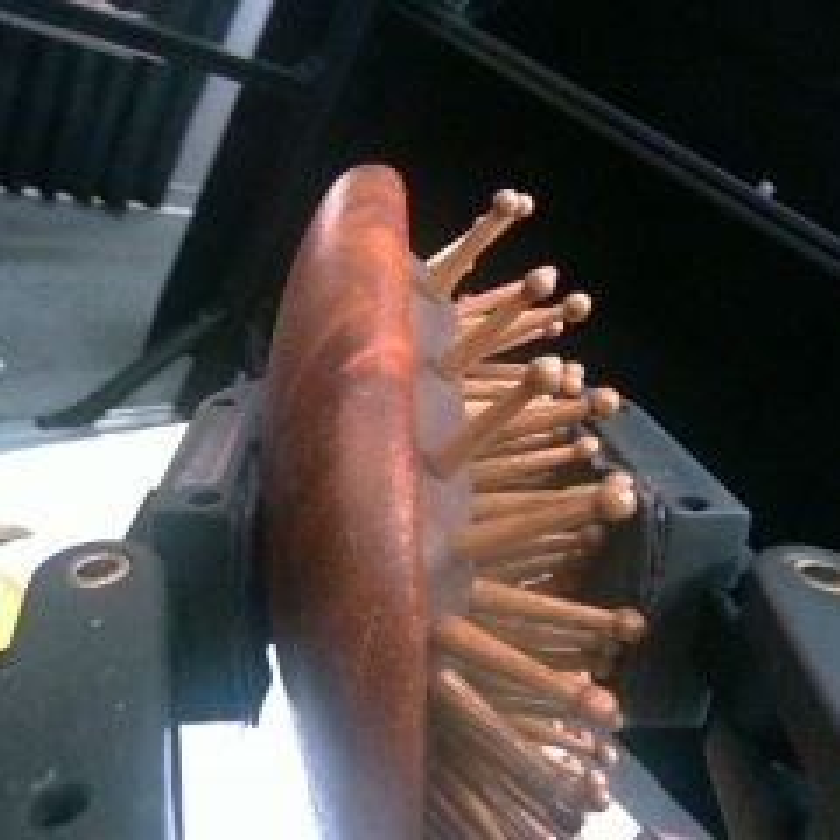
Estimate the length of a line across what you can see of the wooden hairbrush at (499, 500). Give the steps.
Actual size ≈ 4.0 cm
Opposite edges: (264, 500), (635, 500)
Size in pixels = 635 - 264 = 371 px
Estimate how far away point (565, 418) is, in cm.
9.6
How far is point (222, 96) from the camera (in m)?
2.435
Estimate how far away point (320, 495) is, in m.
0.074
